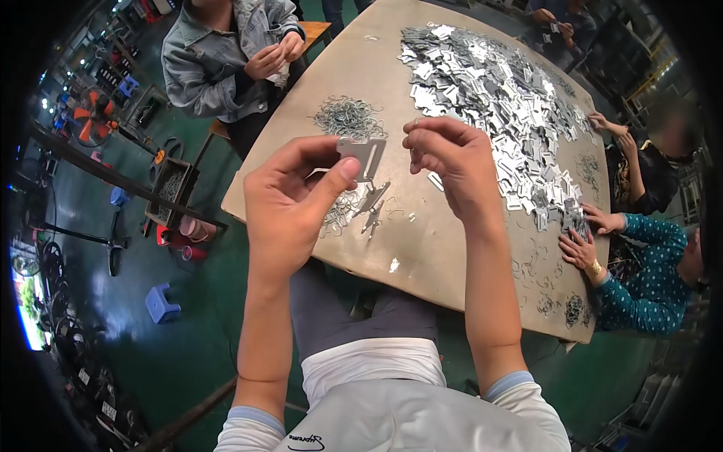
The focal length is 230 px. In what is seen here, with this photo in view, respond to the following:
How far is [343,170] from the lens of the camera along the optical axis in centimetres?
18.6

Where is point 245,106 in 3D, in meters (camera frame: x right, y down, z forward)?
(-0.355, -0.348, 0.558)

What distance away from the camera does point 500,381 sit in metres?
0.22

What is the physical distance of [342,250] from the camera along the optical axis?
0.48 metres

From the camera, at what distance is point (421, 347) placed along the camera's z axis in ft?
1.51

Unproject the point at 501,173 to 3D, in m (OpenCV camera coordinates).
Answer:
(0.344, -0.127, 0.504)

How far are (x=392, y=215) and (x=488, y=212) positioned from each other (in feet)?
0.95

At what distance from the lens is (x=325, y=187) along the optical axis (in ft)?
0.59

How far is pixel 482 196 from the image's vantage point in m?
0.20

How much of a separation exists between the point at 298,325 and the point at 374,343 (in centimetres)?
19.9

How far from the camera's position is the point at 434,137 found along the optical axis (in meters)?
0.20

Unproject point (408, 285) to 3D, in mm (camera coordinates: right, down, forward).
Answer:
(90, 128, 462)

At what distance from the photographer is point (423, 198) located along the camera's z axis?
1.643 ft

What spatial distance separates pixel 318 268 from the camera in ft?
2.33

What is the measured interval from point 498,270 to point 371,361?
12.21 inches

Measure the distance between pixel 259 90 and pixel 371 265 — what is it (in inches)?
22.95
